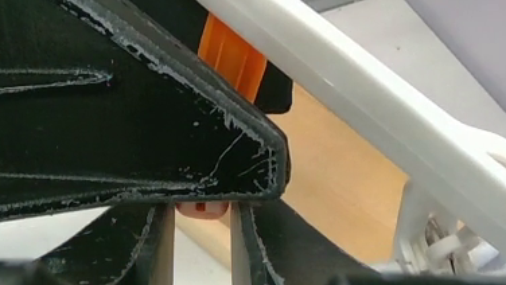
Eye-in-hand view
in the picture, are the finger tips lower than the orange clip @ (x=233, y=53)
Yes

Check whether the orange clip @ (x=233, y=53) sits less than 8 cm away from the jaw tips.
Yes

